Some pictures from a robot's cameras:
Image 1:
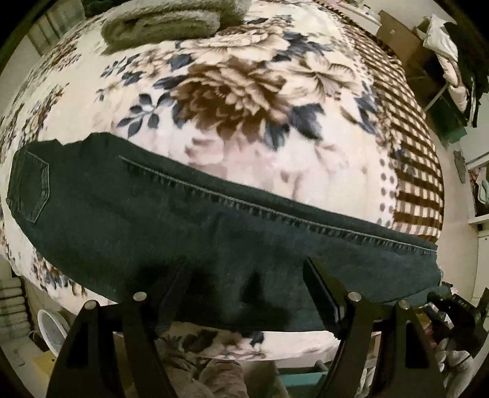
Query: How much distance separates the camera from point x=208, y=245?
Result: Approximately 20 cm
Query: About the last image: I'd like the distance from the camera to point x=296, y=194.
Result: Approximately 22 cm
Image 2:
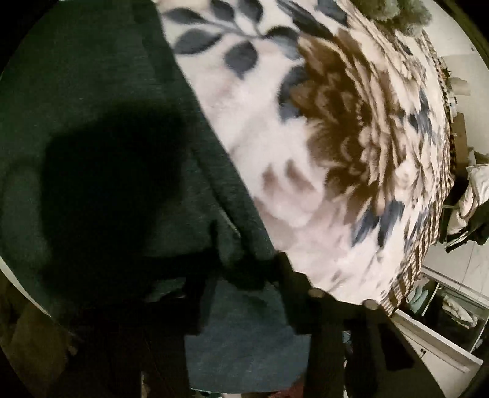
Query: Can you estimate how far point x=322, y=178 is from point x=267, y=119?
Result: Approximately 5 cm
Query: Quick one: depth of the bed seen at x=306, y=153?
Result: Approximately 11 cm
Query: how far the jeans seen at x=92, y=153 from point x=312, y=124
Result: Approximately 13 cm
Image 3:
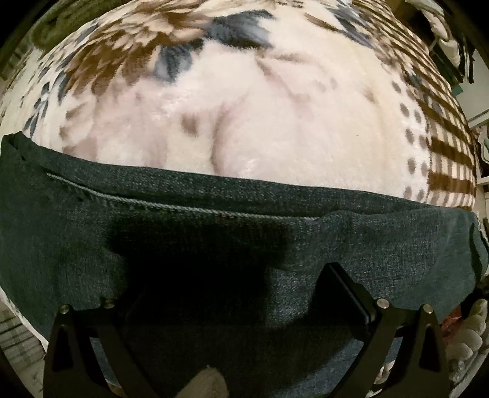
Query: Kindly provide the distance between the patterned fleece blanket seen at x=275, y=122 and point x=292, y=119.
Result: Approximately 1 cm
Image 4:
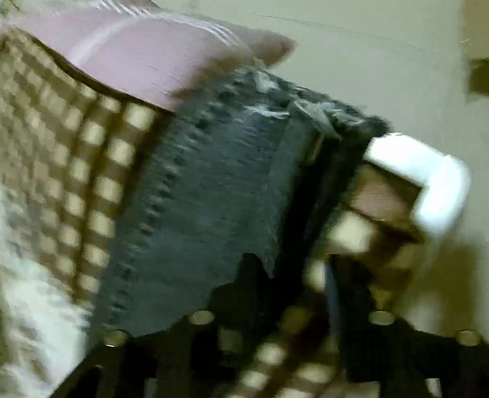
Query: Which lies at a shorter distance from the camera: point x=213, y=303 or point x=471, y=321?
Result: Point x=213, y=303
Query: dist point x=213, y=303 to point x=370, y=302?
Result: Approximately 5 cm
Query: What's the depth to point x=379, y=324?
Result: Approximately 7 cm
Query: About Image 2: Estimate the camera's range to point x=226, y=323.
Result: Approximately 12 cm
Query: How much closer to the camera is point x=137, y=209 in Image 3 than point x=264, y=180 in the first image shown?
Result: 13 cm
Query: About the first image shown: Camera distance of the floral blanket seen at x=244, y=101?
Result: Approximately 22 cm
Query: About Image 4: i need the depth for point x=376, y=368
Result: Approximately 6 cm
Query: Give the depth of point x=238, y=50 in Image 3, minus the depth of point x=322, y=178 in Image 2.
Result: -3 cm
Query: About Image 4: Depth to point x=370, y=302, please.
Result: Approximately 8 cm
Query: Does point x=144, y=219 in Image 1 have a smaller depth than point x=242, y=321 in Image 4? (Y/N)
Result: N
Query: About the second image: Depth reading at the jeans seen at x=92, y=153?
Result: Approximately 7 cm
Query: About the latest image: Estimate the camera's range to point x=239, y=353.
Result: Approximately 7 cm
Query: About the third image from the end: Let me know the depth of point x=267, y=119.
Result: Approximately 10 cm
